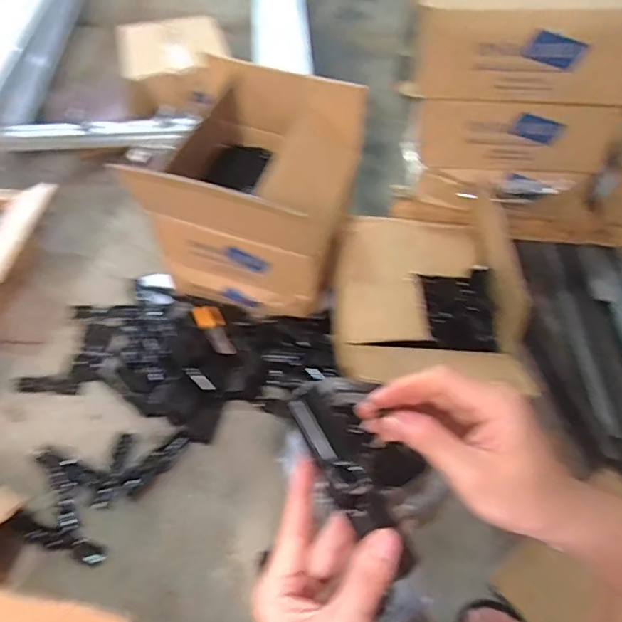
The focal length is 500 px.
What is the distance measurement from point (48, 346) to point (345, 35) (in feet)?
4.609

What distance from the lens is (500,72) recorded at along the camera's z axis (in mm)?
734

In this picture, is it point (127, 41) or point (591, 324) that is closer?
point (591, 324)

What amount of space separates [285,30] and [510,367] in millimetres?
1094

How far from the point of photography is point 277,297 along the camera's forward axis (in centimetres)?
93.7

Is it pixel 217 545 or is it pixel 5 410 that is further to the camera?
pixel 5 410

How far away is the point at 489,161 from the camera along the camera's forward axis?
868mm

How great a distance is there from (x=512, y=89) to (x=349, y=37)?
1.139 meters

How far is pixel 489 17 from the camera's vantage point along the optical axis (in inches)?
26.07

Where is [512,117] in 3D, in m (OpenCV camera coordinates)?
(0.322, -0.309, 0.798)

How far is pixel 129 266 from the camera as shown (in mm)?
1113

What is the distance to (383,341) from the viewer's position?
2.791 feet

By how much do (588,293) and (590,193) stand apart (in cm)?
19.9

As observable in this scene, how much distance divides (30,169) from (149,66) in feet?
1.444

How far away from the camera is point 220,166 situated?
1029 millimetres

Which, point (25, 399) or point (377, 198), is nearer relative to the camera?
point (25, 399)

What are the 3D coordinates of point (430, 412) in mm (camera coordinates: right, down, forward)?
(82, 70, 344)

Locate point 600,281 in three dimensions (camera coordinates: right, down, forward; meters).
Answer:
(0.583, -0.060, 1.010)

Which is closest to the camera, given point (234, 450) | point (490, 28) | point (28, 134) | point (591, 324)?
point (490, 28)

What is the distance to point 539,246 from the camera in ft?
3.406

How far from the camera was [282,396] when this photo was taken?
92.8cm

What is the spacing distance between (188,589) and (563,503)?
2.073 feet

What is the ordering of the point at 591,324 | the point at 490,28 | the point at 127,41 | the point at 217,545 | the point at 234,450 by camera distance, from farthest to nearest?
the point at 127,41 → the point at 591,324 → the point at 234,450 → the point at 217,545 → the point at 490,28
